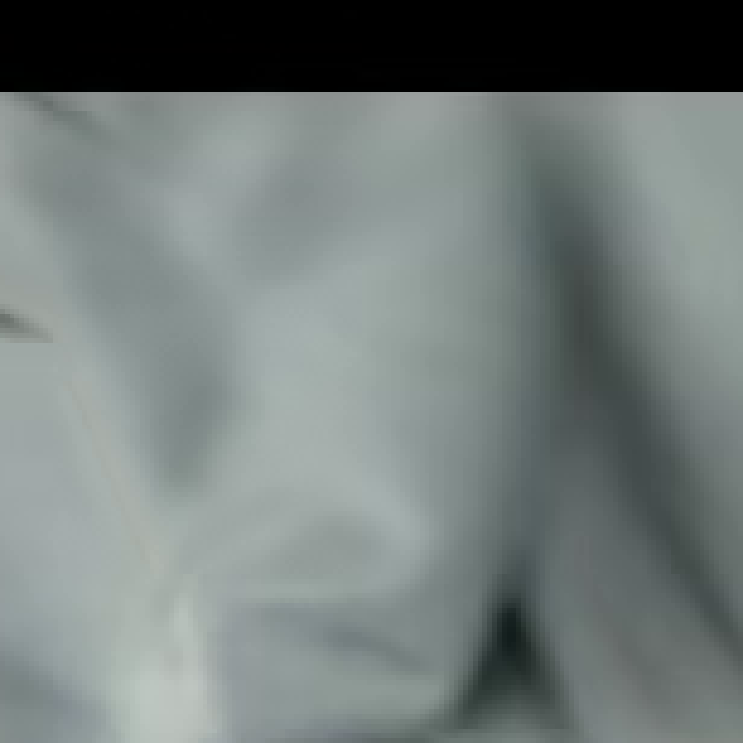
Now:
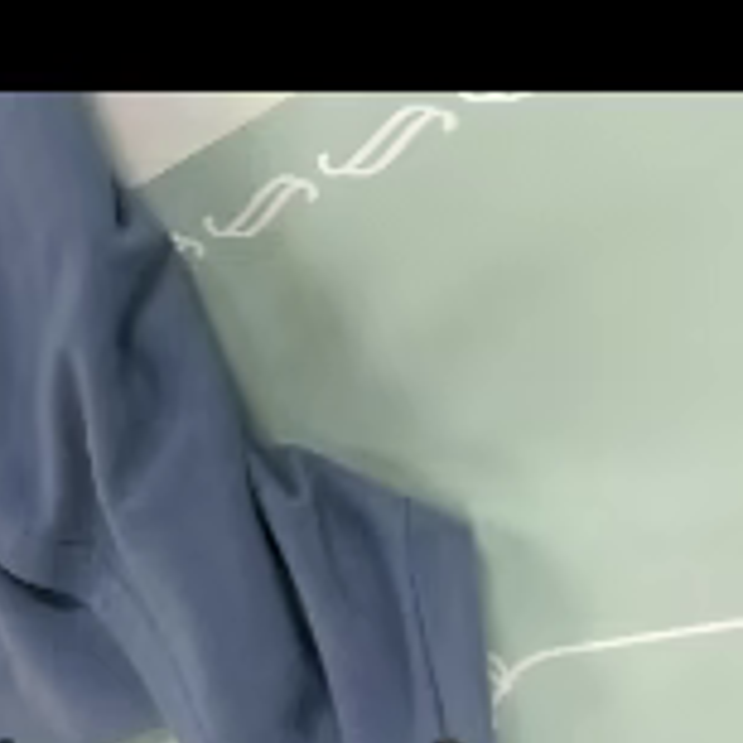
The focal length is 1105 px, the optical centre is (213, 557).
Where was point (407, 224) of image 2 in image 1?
out of view
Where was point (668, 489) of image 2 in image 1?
out of view
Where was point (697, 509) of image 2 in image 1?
out of view
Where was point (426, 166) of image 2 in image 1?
out of view
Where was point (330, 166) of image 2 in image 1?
out of view
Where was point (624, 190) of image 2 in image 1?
out of view
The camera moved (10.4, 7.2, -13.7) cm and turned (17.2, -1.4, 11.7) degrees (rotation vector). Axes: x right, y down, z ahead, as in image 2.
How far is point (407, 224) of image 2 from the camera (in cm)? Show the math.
In image 1: out of view, so can't triangulate
Depth ≈ 24.5 cm
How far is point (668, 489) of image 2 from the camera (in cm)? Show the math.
In image 1: out of view, so can't triangulate
Depth ≈ 22.7 cm
